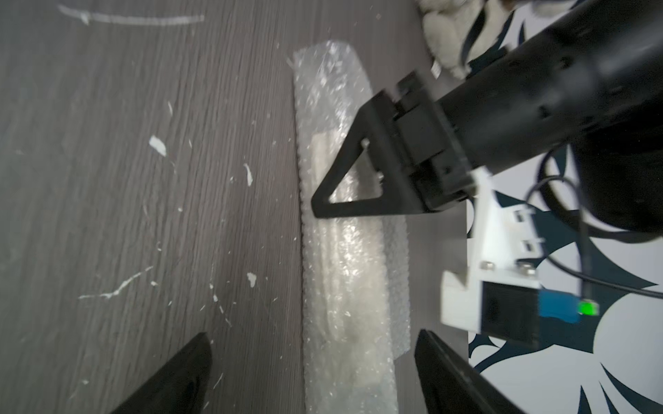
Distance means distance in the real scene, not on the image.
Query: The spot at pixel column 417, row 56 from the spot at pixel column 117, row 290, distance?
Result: Roughly 0.484 m.
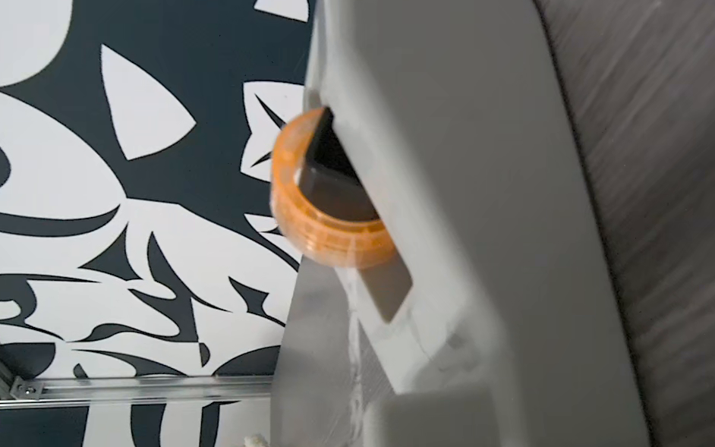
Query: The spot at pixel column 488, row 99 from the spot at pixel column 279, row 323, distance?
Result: Roughly 0.761 m.
